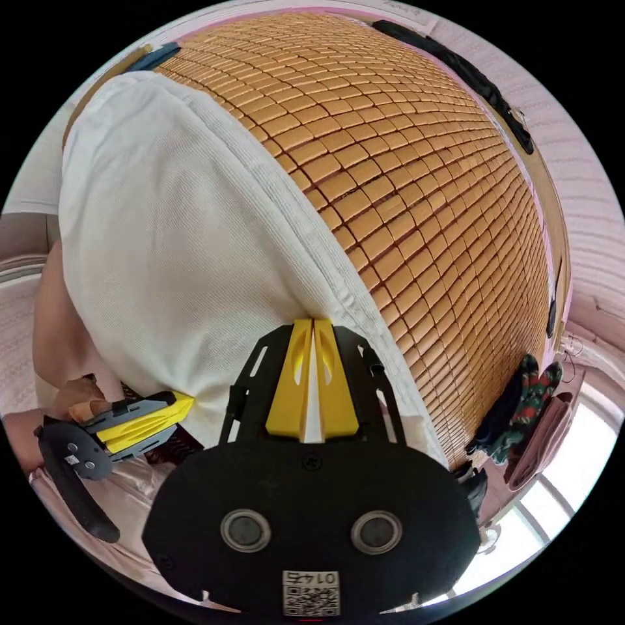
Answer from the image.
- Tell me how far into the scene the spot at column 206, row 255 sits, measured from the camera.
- 0.109 m.
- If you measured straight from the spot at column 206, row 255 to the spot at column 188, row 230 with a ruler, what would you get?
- 0.024 m.
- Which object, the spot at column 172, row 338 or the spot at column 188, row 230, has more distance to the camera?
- The spot at column 172, row 338.
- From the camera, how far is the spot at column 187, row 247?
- 0.106 m.
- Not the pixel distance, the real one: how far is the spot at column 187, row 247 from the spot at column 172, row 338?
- 0.077 m.
